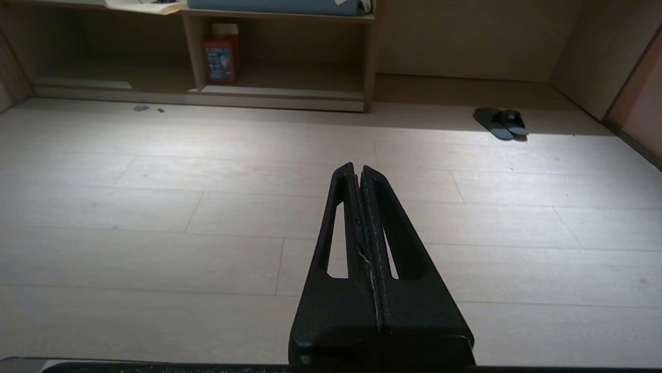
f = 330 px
- I need the width of the slippers.
a) 1.3 ft b) 0.4 ft c) 0.7 ft d) 0.2 ft
- c)
- For this image, determine the depth of the slippers.
a) 2.5 ft b) 5.2 ft c) 1.2 ft
- b)
